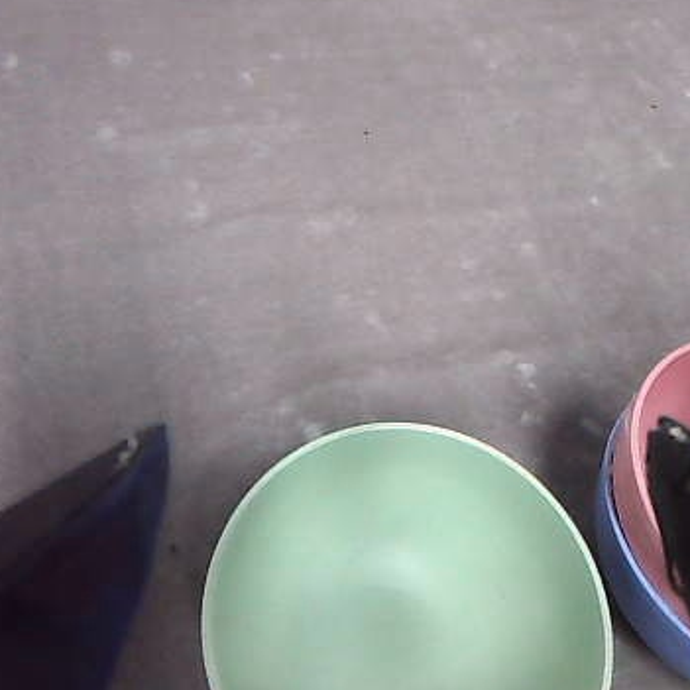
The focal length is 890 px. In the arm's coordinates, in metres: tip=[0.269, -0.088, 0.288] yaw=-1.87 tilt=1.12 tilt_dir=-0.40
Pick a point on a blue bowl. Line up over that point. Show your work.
Blue bowl: pixel (632, 567)
Where the gripper would land: below the image
Error right in the image ≈ 0.129 m
Error up in the image ≈ 0.086 m
Image right, in the arm's axes = (cos(yaw), sin(yaw)) = (cos(-1.87), sin(-1.87)) = (-0.295, -0.956)
Image up, in the arm's axes = (-sin(yaw), cos(yaw)) = (0.956, -0.295)
Move = error right * image right + error up * image up = 0.129 * (-0.295, -0.956) + 0.086 * (0.956, -0.295) = (0.044, -0.149) m
Target = tip + move = (0.269, -0.088) + (0.044, -0.149) = (0.313, -0.237) m
Length of the move = sqrt(0.044^2 + (-0.149)^2) = 0.155 m
Lined up before the move (within 0.02 m)? 0.155 >= 0.02, so no
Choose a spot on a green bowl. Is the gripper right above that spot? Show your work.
Green bowl: pixel (405, 586)
Where the gripper would land: below the image
Error right in the image ≈ 0.045 m
Error up in the image ≈ 0.094 m
Image right, in the arm's axes = (cos(yaw), sin(yaw)) = (cos(-1.87), sin(-1.87)) = (-0.295, -0.956)
Image up, in the arm's axes = (-sin(yaw), cos(yaw)) = (0.956, -0.295)
Move = error right * image right + error up * image up = 0.045 * (-0.295, -0.956) + 0.094 * (0.956, -0.295) = (0.077, -0.071) m
Target = tip + move = (0.269, -0.088) + (0.077, -0.071) = (0.346, -0.159) m
Length of the move = sqrt(0.077^2 + (-0.071)^2) = 0.105 m
Lined up (within 0.02 m)? 0.105 >= 0.02, so no
